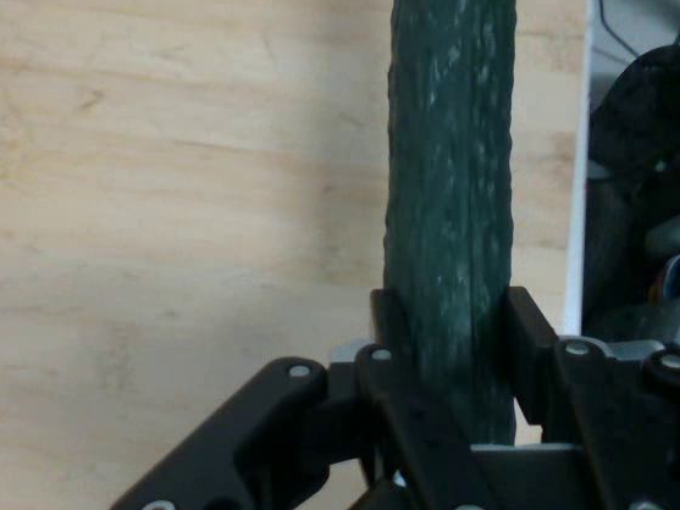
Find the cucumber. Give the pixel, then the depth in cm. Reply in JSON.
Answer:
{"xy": [452, 173], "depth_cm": 18.6}

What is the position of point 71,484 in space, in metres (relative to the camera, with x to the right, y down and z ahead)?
(-0.095, 0.081, 0.263)

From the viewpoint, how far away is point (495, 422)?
7.37 inches

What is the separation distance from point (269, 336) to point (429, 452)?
0.172 metres

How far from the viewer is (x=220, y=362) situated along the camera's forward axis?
10.76 inches

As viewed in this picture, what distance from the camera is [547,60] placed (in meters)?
0.303

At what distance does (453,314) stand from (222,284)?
0.392ft

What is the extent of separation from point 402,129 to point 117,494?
0.167 metres

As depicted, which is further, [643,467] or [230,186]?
[230,186]

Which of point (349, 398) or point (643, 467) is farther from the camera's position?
point (349, 398)

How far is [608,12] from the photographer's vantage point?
0.967m

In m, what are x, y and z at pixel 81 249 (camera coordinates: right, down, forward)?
(-0.098, -0.002, 0.279)

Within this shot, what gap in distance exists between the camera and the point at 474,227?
7.33 inches

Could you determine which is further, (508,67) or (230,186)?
(230,186)

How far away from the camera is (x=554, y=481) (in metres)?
0.113

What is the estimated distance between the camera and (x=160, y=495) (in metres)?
0.106

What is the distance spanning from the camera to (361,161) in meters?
0.291

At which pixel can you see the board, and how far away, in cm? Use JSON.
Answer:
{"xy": [159, 198], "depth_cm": 28.4}

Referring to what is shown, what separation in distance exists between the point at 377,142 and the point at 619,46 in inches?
30.67
